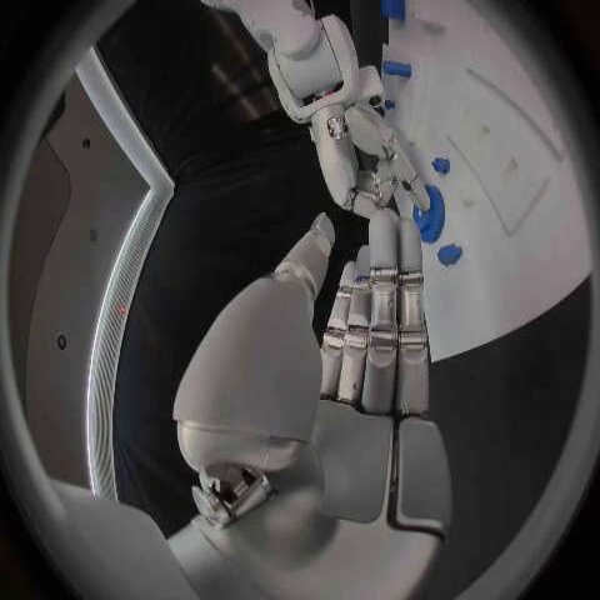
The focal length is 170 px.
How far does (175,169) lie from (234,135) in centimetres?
68.1

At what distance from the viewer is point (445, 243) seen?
161 millimetres

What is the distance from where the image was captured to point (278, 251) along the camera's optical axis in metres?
0.799

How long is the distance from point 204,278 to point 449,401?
100.2cm

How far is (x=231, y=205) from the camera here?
3.188 feet

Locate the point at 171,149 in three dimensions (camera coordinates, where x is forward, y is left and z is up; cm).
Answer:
(104.4, 119.5, 109.5)

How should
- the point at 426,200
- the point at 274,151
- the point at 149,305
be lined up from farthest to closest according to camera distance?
1. the point at 274,151
2. the point at 149,305
3. the point at 426,200

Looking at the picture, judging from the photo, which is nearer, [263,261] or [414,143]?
[414,143]

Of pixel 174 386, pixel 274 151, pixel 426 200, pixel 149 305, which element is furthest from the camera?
pixel 274 151

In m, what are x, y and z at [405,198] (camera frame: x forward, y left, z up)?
(0.261, -0.186, 0.149)

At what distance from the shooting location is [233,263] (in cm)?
82.7

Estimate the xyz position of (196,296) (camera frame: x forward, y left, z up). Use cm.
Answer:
(79.7, 55.9, 1.4)

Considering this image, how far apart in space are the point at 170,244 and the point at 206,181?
51.2cm

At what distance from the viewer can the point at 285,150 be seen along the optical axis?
1.058 meters

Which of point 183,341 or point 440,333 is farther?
point 183,341

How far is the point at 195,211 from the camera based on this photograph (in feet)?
3.440

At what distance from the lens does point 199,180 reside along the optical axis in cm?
119.7

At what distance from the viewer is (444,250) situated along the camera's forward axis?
0.141 meters

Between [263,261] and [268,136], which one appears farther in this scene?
[268,136]

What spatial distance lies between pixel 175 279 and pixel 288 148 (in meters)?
1.046

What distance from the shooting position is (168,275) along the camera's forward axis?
34.96 inches

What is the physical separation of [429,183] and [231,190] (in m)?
1.177

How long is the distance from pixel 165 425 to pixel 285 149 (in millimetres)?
1549
